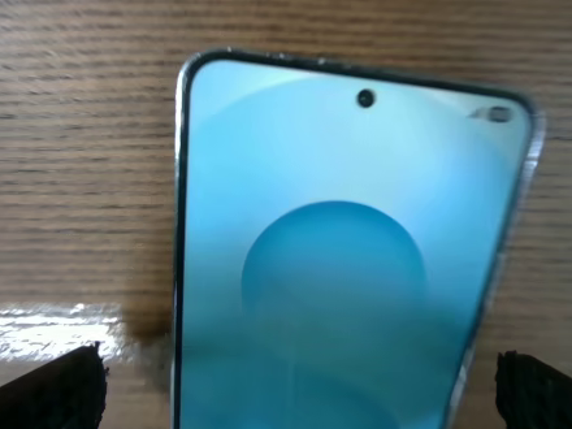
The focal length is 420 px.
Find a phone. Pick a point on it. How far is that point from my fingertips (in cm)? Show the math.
Where the fingertips would meet: at (305, 374), depth: about 9.5 cm
Phone: at (354, 167), depth: about 8.4 cm
Forward = object depth - fingertip depth = 8.4 - 9.5 = -1.1 cm
Right of the fingertips: about 1.0 cm
Down from the fingertips: about -4.5 cm
Straight-line distance = sqrt(forward^2 + right^2 + down^2) = sqrt((-1.1)^2 + 1.0^2 + (-4.5)^2) = 4.7 cm
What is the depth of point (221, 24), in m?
0.084
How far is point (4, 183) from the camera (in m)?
0.093
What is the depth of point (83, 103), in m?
0.088
